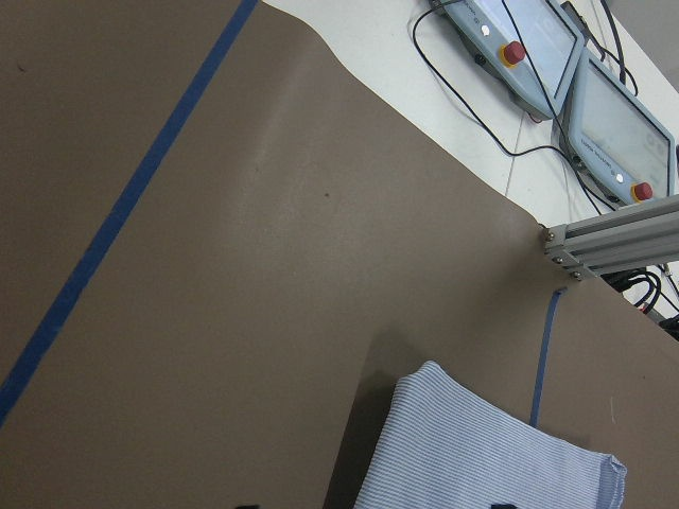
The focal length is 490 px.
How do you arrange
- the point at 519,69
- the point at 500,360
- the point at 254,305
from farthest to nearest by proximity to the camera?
the point at 519,69 → the point at 500,360 → the point at 254,305

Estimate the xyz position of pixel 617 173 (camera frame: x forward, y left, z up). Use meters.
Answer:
(0.805, -0.454, 0.137)

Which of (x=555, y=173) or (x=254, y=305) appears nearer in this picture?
(x=254, y=305)

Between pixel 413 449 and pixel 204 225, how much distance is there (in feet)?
0.760

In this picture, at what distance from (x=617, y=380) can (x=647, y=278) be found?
0.230 m

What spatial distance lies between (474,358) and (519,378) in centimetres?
6.1

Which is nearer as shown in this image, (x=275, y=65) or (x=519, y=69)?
(x=275, y=65)

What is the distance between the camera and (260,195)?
35.5 centimetres

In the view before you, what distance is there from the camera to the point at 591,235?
47.9cm

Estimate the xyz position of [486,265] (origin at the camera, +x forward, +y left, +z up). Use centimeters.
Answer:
(47.3, -14.0, -0.8)

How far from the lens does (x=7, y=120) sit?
277 mm

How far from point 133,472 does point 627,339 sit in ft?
1.803

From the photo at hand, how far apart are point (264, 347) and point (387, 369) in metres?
0.106

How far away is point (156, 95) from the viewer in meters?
0.328

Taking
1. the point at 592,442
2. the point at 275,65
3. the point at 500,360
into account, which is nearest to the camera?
the point at 275,65

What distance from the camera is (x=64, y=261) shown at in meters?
0.279

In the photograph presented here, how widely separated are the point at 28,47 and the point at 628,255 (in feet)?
1.678

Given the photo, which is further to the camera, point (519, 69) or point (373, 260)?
point (519, 69)

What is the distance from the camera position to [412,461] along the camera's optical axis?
380mm

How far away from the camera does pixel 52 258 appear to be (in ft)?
0.904

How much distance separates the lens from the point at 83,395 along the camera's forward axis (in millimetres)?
270

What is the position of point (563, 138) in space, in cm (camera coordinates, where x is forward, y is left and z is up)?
(73.0, -33.1, 17.6)

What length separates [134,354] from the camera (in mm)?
288
